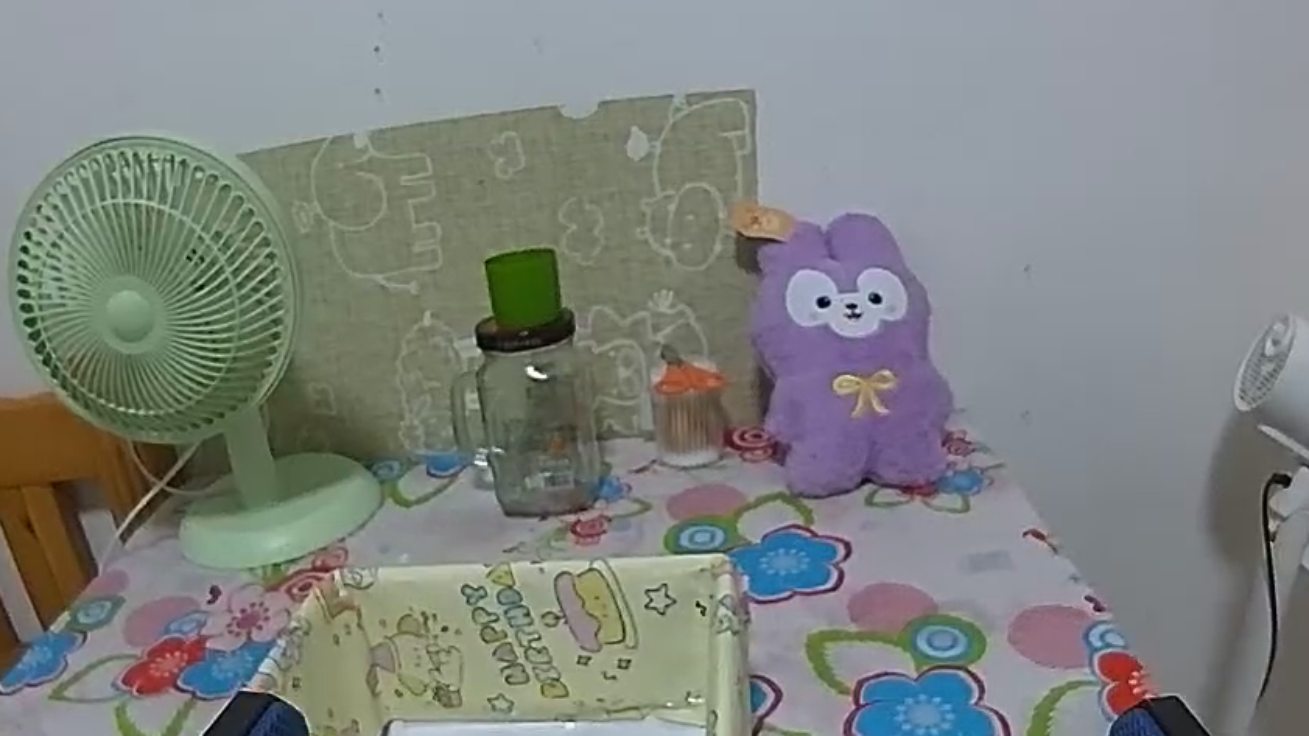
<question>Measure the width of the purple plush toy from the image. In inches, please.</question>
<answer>4.7 inches</answer>
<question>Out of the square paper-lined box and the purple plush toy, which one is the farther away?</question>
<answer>The purple plush toy</answer>
